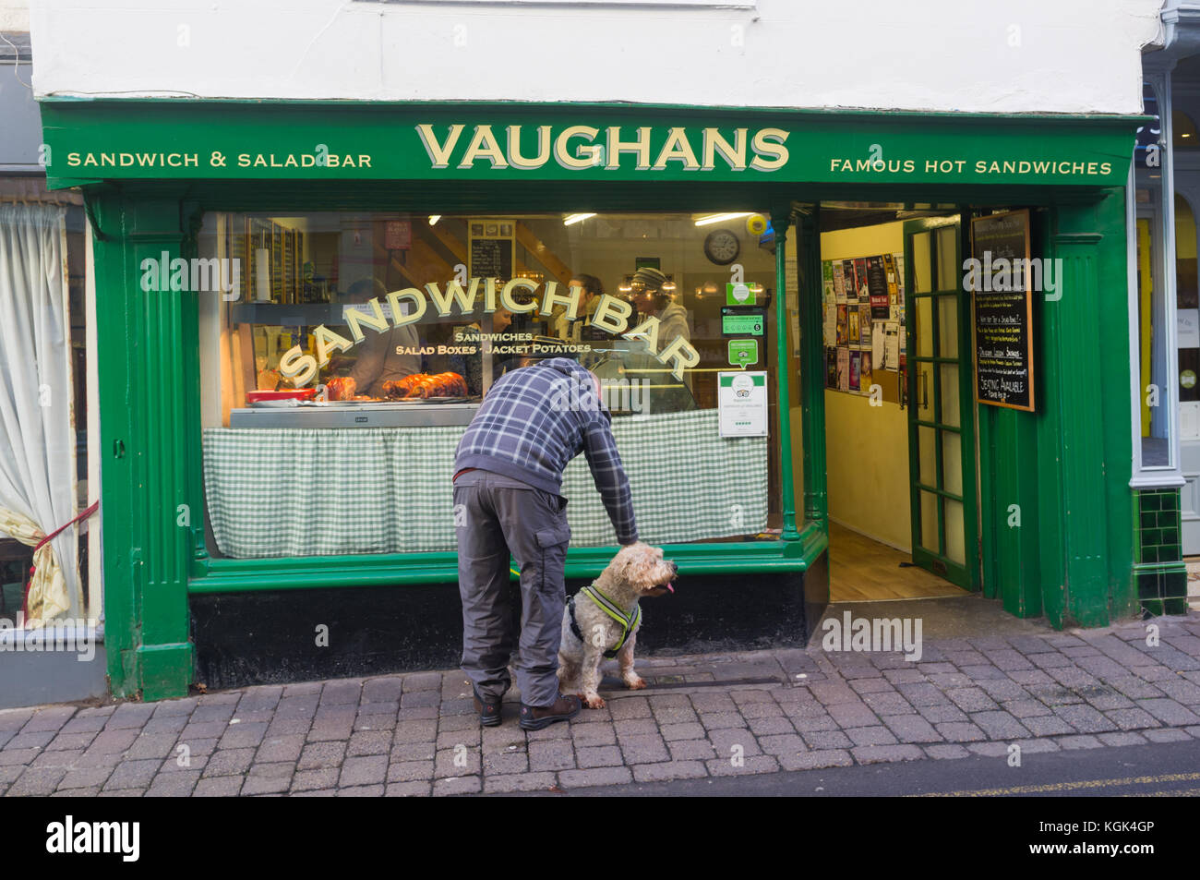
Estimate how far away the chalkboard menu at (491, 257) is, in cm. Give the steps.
Edge pixels: (469, 260), (513, 260)
True size ~ 24.9 cm
Apparent size = 513 - 469 = 44 px
Focal length ~ 1160 px
Depth = focal length * true size / apparent size = 1160 * 24.9 / 44 = 656.5 cm
